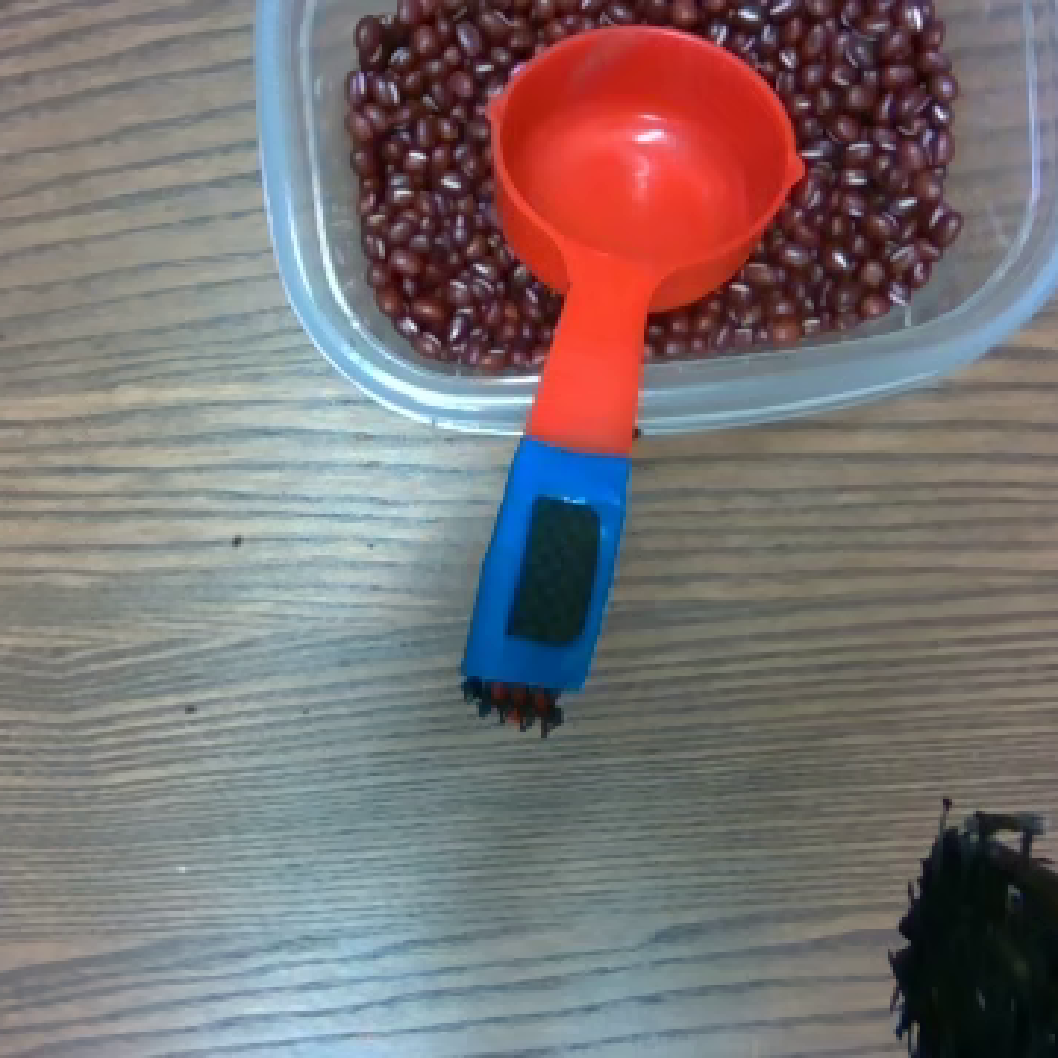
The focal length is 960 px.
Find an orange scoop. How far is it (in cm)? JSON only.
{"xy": [648, 160], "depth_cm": 22.5}
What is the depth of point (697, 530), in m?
0.26
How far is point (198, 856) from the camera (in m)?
0.28
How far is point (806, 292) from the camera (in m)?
0.22
